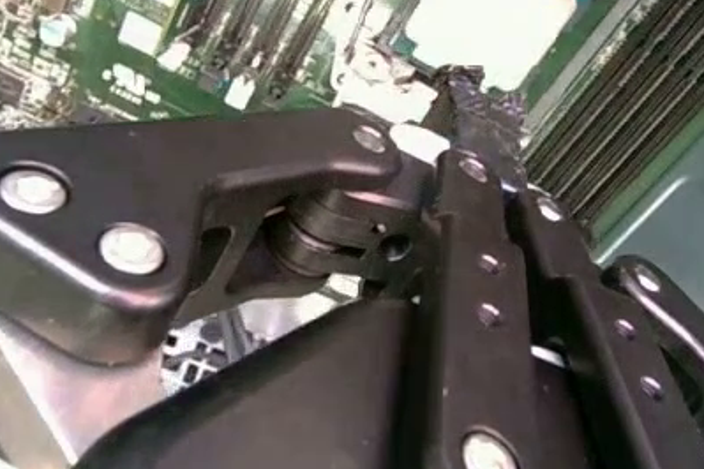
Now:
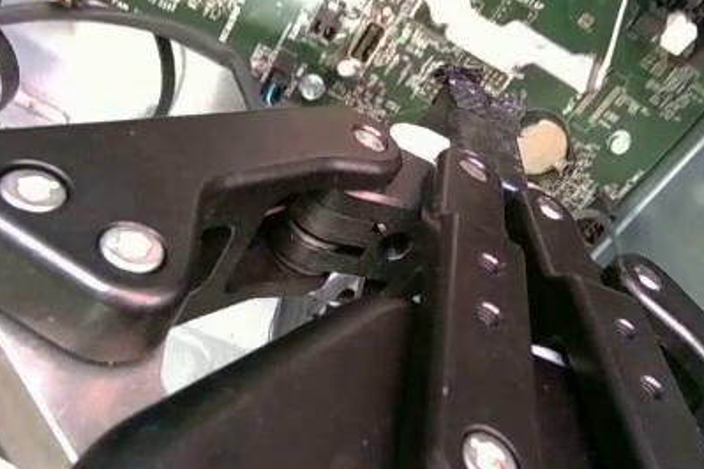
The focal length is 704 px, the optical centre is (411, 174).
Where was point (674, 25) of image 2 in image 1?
hidden
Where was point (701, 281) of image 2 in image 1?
hidden
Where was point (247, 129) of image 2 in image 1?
on the gripper
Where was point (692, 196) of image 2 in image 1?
hidden
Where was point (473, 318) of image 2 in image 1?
on the gripper
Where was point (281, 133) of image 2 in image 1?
on the gripper
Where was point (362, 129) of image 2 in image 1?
on the gripper
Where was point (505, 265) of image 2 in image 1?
on the gripper
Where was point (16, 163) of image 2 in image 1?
on the gripper
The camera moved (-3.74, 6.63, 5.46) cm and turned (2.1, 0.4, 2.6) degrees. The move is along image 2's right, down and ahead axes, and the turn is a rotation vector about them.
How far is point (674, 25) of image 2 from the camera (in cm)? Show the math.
In image 1: hidden, so can't triangulate
Depth by eye: about 19.1 cm
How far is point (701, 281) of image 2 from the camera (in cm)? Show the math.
In image 1: hidden, so can't triangulate
Depth by eye: about 19.3 cm
